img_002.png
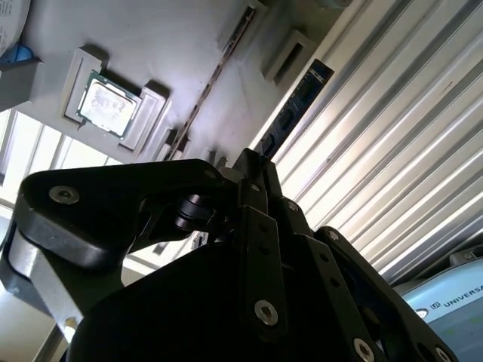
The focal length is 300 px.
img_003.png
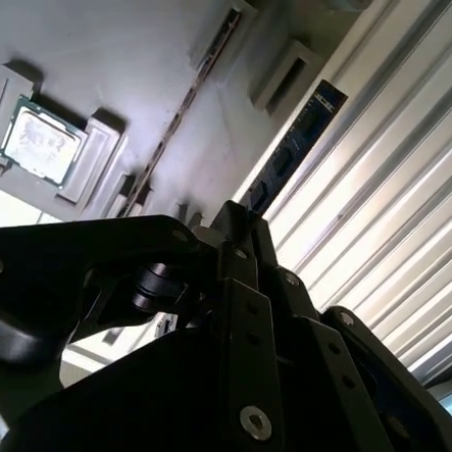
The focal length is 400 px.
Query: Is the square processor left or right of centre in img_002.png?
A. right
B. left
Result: B
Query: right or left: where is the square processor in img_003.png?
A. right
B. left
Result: B
